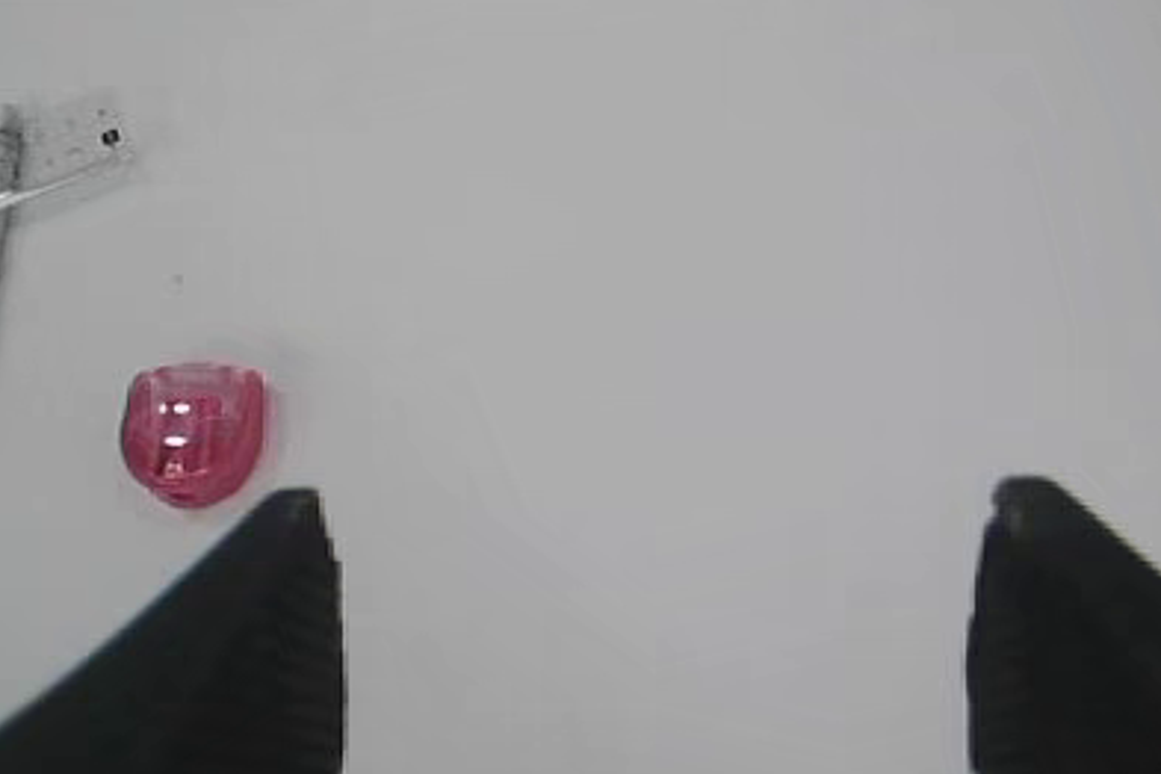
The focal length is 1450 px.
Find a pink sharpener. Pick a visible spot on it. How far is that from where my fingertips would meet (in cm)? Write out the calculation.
Where the fingertips would meet: pixel (647, 524), depth ≈ 12.1 cm
Pink sharpener: pixel (193, 426), depth ≈ 41.3 cm
Ahead = object depth - fingertip depth = 41.3 - 12.1 = 29.2 cm
Right of the fingertips ≈ -13.2 cm
Down from the fingertips ≈ 3.3 cm
Total distance = √(ahead² + right² + down²) = √(29.2² + (-13.2)² + 3.3²) = 32.2 cm
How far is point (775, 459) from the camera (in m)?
0.423
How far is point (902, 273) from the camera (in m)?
0.449
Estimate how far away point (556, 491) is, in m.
0.421
